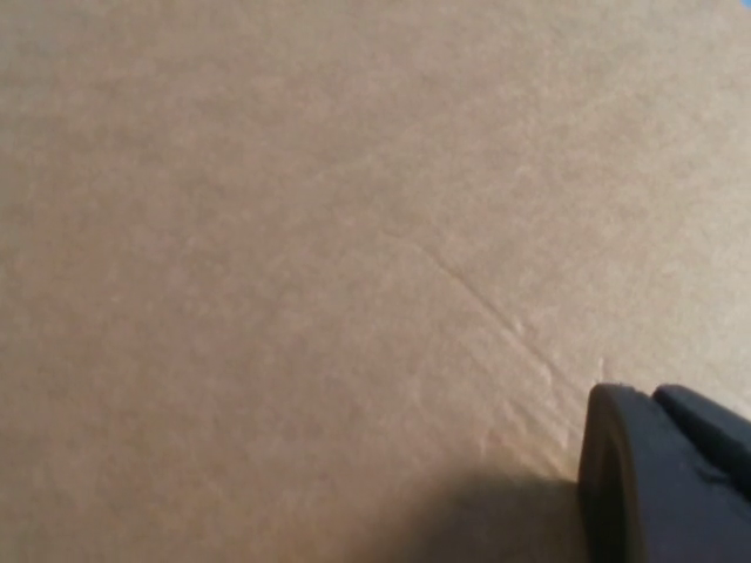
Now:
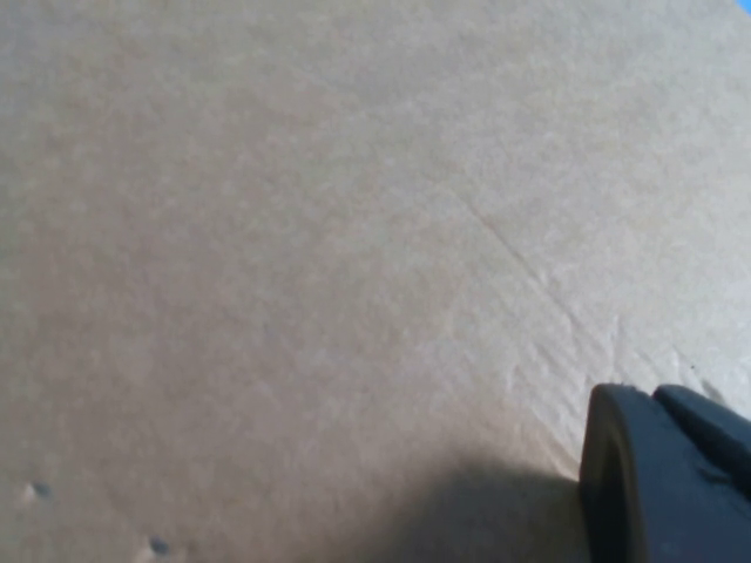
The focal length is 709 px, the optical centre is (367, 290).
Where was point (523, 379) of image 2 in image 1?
[499, 443]
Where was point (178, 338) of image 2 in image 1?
[125, 444]
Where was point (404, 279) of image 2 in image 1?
[365, 349]
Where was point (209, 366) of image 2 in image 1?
[158, 471]
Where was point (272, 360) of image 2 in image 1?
[225, 456]
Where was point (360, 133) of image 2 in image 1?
[317, 196]
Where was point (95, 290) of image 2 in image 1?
[40, 403]
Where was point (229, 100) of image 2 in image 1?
[178, 182]
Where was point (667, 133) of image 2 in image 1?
[653, 148]
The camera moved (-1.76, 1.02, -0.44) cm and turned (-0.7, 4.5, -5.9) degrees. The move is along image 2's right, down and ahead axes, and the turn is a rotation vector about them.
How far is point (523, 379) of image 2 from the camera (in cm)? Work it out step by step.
In image 1: (499, 443)
Lens distortion: small
Without the rotation = (499, 443) rotated by (0.7, -4.5, 5.9) degrees = (426, 442)
Shift in x = 426 − 523 = -97 px
Pixels from centre = 426 − 367 = 59 px
Depth = (focal length × move right − pixels from centre × move ahead) ÷ shift = (709 × (-1.76) − 59 × (-0.44)) ÷ (-97) = (-1247.84 − (-25.96)) ÷ (-97) = -1221.88 ÷ (-97) = 12.6 cm
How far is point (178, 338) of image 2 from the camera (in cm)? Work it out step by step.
In image 1: (125, 444)
Lens distortion: small
Without the rotation = (125, 444) rotated by (0.7, -4.5, 5.9) degrees = (47, 410)
Shift in x = 47 − 178 = -131 px
Pixels from centre = 47 − 367 = -320 px
Depth = (focal length × move right − pixels from centre × move ahead) ÷ shift = (709 × (-1.76) − (-320) × (-0.44)) ÷ (-131) = (-1247.84 − 140.8) ÷ (-131) = -1388.64 ÷ (-131) = 10.6 cm
